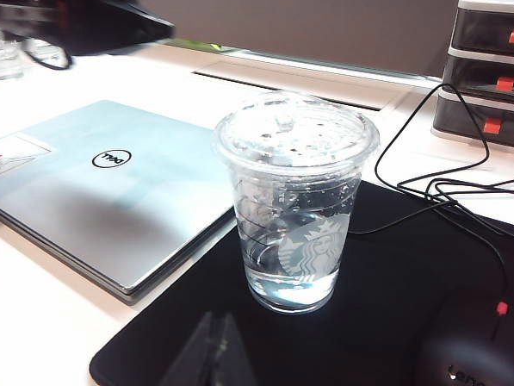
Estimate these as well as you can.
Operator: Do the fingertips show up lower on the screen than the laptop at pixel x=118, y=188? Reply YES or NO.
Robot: YES
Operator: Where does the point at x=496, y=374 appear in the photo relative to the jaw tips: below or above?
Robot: below
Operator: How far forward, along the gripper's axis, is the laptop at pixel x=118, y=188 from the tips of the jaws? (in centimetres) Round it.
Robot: 25
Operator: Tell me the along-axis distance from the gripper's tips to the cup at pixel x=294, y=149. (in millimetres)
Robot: 123
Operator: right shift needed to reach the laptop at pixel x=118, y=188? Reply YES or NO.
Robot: NO
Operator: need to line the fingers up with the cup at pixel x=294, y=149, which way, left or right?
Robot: right
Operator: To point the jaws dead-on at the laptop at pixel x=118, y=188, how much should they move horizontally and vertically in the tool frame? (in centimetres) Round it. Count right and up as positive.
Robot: [-13, -12]
